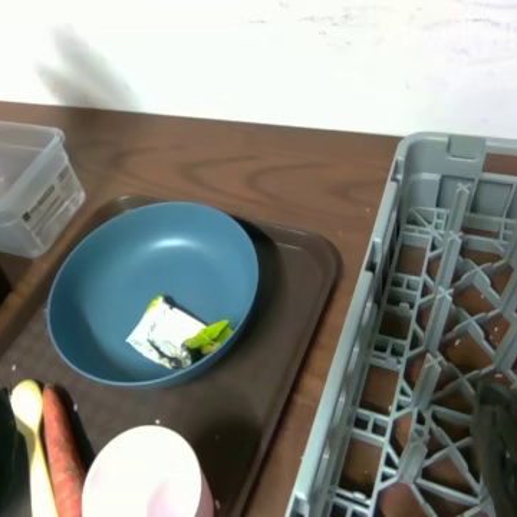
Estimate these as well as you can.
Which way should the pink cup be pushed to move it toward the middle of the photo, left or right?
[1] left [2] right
[2]
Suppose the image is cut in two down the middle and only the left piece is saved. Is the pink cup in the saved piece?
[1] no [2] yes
[2]
